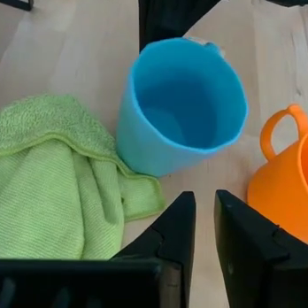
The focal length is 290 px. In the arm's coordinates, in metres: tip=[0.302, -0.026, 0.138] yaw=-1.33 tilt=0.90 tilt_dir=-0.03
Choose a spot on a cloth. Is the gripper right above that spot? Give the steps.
Cloth: at (7, 197)
Going straight down, the gripper lands at: (133, 258)
Offset right in the picture ≈ -0.098 m
Offset up in the picture ≈ 0.034 m
Picture right, in the arm's axes = (cos(yaw), sin(yaw)) = (cos(-1.33), sin(-1.33)) = (0.238, -0.971)
Picture up, in the arm's axes = (-sin(yaw), cos(yaw)) = (0.971, 0.238)
Move = offset right * picture right + offset up * picture up = -0.098 * (0.238, -0.971) + 0.034 * (0.971, 0.238) = (0.010, 0.103) m
Target = tip + move = (0.302, -0.026) + (0.010, 0.103) = (0.312, 0.077) m
Length of the move = sqrt(0.010^2 + 0.103^2) = 0.103 m
Lined up (within 0.02 m)? 0.103 >= 0.02, so no
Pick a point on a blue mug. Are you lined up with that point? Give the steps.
Blue mug: at (179, 104)
Going straight down, the gripper lands at: (133, 258)
Offset right in the picture ≈ 0.022 m
Offset up in the picture ≈ 0.123 m
Picture right, in the arm's axes = (cos(yaw), sin(yaw)) = (cos(-1.33), sin(-1.33)) = (0.238, -0.971)
Picture up, in the arm's axes = (-sin(yaw), cos(yaw)) = (0.971, 0.238)
Move = offset right * picture right + offset up * picture up = 0.022 * (0.238, -0.971) + 0.123 * (0.971, 0.238) = (0.125, 0.008) m
Target = tip + move = (0.302, -0.026) + (0.125, 0.008) = (0.427, -0.018) m
Length of the move = sqrt(0.125^2 + 0.008^2) = 0.125 m
Lined up (within 0.02 m)? 0.125 >= 0.02, so no
